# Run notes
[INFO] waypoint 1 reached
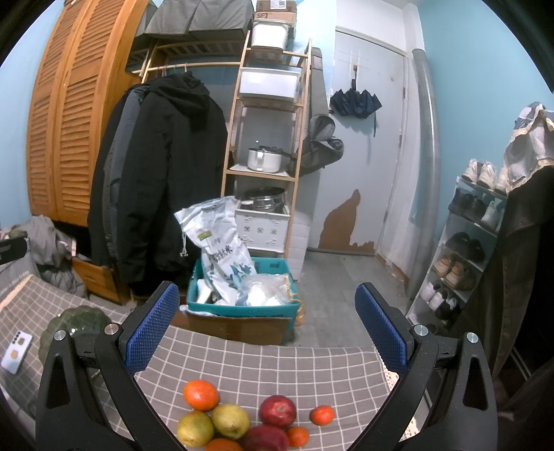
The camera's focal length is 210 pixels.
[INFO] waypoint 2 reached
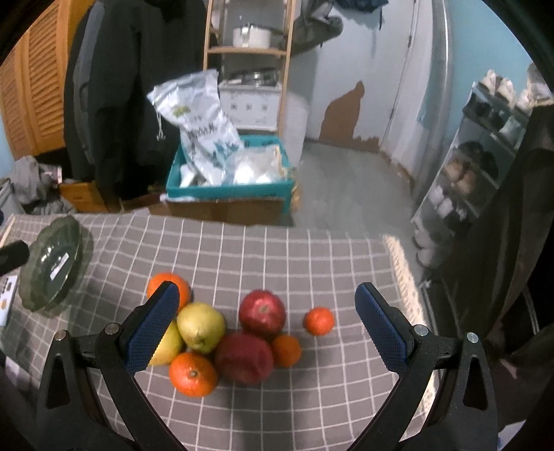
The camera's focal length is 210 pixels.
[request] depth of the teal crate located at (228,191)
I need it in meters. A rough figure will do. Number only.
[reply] 0.54
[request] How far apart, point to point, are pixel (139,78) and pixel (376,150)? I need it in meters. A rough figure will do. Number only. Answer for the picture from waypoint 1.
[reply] 1.71
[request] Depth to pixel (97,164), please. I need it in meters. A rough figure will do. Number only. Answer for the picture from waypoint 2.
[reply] 0.50
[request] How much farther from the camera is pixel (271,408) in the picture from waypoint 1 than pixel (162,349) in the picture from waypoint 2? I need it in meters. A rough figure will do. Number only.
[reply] 0.06
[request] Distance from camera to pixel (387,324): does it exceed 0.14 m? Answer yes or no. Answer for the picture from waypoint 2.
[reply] no
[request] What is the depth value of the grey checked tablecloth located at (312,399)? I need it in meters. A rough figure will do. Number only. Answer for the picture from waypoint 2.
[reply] 0.22
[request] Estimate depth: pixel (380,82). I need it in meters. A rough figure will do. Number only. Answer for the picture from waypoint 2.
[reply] 1.19
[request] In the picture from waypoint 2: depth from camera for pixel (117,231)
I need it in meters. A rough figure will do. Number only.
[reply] 0.36
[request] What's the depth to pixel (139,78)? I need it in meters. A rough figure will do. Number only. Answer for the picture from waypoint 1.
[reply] 0.69
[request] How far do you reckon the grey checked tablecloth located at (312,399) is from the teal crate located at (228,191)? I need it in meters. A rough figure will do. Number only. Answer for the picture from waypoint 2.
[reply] 0.49
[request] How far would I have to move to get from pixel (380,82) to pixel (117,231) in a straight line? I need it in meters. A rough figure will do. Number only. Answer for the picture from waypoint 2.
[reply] 1.80
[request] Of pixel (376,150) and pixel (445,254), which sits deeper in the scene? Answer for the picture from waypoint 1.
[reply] pixel (376,150)
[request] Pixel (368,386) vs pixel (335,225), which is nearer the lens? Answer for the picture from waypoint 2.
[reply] pixel (368,386)
